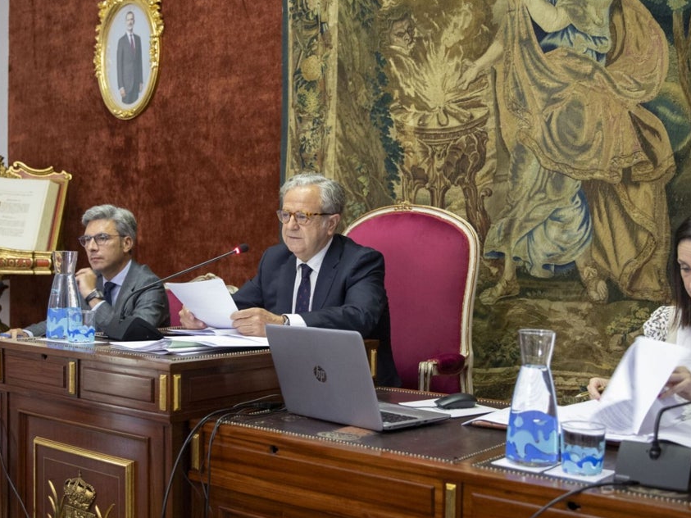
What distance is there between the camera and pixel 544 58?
321 cm

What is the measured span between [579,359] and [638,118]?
0.88m

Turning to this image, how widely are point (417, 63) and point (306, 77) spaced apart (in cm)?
55

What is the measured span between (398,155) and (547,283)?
0.85 m

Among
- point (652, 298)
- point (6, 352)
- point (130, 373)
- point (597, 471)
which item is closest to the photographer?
point (597, 471)

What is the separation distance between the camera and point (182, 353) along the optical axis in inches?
77.7

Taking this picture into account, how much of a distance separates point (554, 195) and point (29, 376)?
1.99m

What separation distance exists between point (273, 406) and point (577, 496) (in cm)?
88

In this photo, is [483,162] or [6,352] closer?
[6,352]

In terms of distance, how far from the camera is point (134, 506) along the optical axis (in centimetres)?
192

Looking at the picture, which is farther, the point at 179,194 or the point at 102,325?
the point at 179,194

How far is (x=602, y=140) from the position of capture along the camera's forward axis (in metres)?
3.08

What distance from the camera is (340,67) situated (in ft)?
12.2

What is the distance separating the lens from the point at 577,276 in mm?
3140

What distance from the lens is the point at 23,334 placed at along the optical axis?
9.22 ft

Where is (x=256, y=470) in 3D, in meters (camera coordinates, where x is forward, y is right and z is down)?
(1.73, -0.19, 0.44)

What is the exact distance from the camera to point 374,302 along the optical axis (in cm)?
266

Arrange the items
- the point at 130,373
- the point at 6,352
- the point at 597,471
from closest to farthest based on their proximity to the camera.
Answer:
the point at 597,471, the point at 130,373, the point at 6,352

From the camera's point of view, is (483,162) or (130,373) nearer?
(130,373)

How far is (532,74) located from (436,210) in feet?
2.08

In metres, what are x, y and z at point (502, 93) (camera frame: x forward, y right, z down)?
(3.32, 0.61, -0.64)

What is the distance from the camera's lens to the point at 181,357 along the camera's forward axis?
6.23ft

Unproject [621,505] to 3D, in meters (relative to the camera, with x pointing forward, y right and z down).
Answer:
(1.25, 0.41, 0.36)
